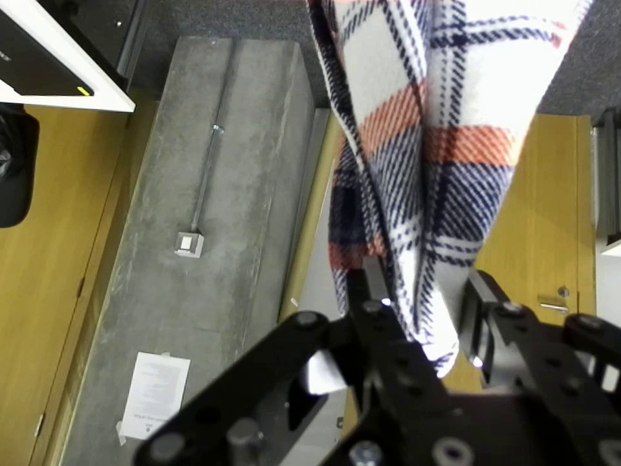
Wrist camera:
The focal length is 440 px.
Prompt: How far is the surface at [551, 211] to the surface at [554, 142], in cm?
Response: 38.0

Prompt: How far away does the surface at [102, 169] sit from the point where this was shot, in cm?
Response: 249.1

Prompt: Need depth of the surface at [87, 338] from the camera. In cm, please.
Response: 225.1

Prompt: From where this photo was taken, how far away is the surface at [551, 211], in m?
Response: 2.091

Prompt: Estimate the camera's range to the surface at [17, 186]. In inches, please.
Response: 73.5

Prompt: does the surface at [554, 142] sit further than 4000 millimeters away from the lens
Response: No

